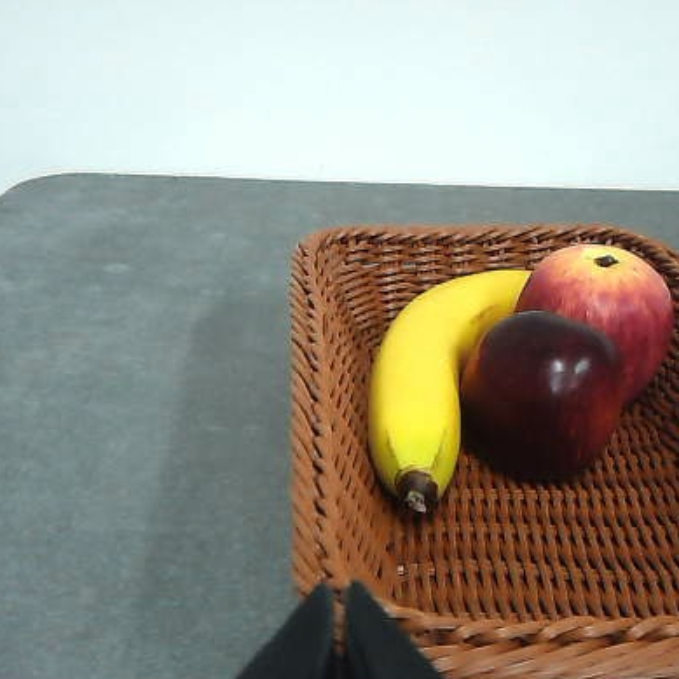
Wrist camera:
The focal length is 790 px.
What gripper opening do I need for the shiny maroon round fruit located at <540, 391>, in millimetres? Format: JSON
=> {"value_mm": 61}
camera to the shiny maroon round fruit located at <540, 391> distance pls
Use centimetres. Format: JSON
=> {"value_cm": 30.2}
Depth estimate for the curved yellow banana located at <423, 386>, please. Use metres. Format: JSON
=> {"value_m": 0.313}
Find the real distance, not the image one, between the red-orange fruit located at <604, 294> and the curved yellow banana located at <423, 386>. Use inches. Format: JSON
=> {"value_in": 3.7}
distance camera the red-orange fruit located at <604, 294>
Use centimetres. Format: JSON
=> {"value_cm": 34.0}
